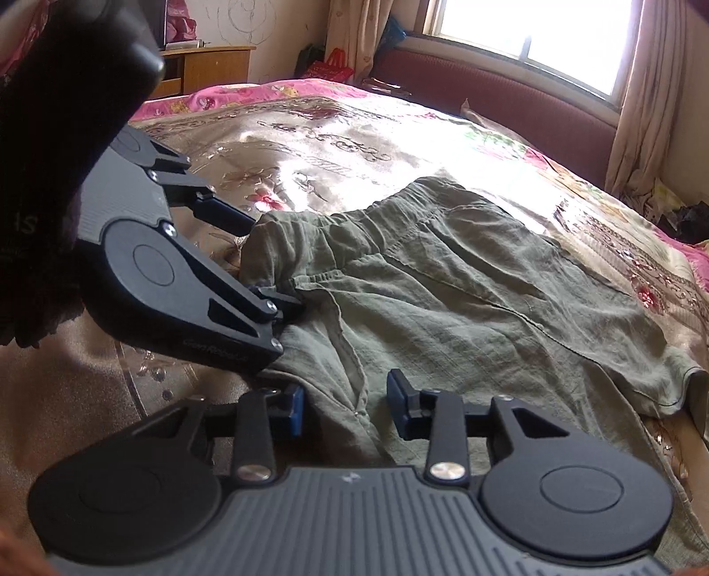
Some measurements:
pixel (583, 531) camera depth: 3 cm
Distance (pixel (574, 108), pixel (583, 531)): 217 cm
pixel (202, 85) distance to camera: 108 cm
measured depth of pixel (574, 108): 136 cm
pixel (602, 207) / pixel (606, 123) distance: 138 cm
